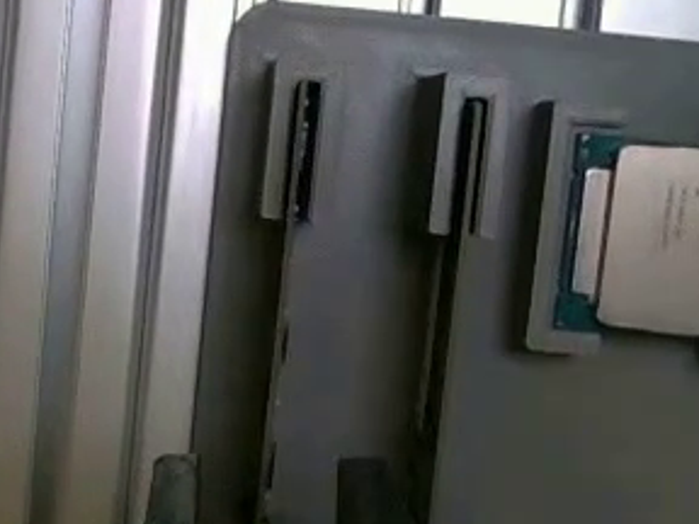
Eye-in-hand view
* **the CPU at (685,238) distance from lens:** 9.0 inches
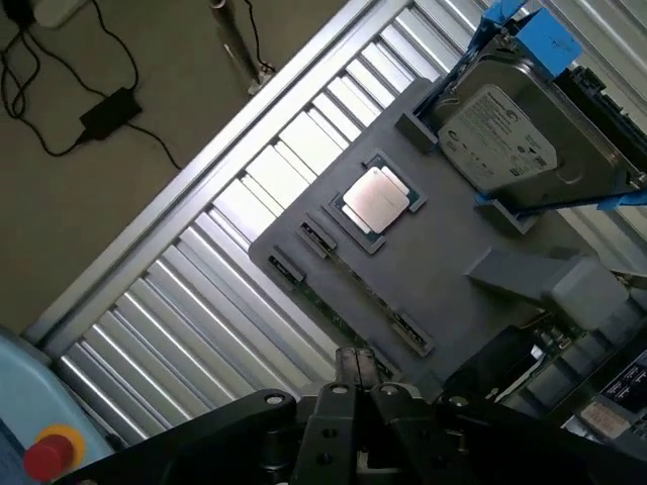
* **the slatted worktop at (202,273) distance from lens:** 13.4 inches
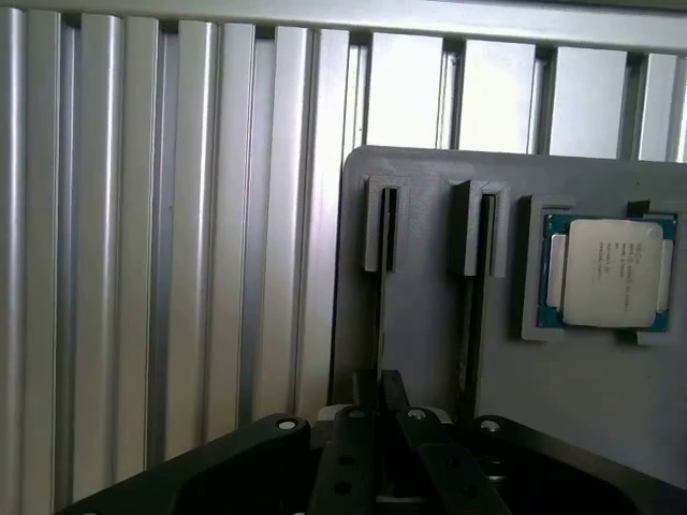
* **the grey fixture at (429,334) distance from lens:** 6.9 inches
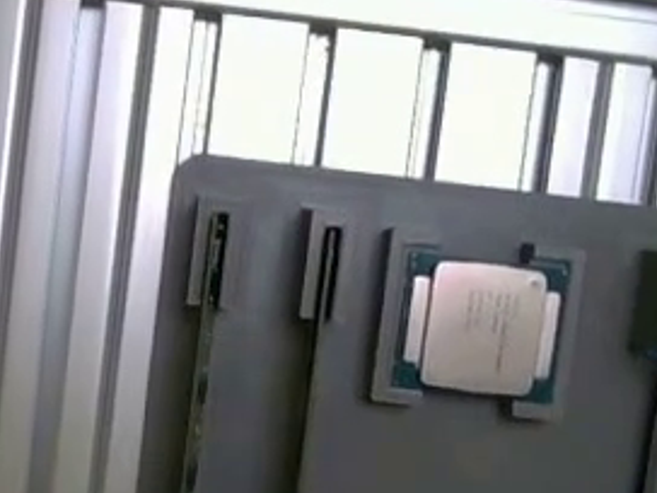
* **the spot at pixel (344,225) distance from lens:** 11.9 inches
